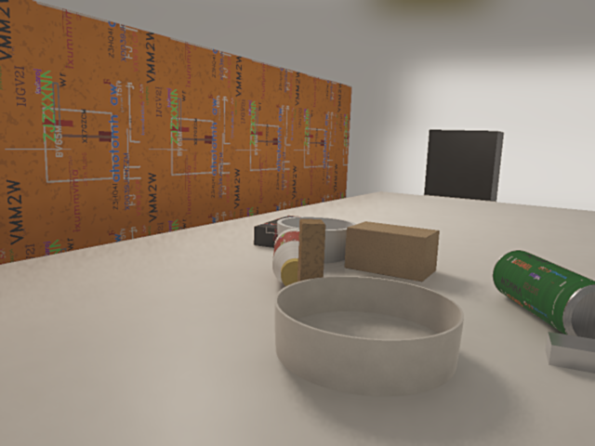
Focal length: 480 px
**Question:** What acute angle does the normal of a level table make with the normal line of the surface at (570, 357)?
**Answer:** 90°

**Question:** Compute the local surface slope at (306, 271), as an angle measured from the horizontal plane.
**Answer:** 90°

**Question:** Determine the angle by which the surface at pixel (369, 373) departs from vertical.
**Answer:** 3°

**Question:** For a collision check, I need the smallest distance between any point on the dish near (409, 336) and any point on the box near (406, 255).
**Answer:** 15 centimeters

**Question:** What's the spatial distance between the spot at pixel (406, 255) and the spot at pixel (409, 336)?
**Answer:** 20 centimeters

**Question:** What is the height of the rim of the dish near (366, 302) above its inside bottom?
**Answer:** 3 centimeters

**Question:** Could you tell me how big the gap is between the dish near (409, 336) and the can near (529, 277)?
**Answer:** 10 centimeters

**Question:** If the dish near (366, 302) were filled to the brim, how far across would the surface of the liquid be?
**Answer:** 14 centimeters

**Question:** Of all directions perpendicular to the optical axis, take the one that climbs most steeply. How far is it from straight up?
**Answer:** 10°

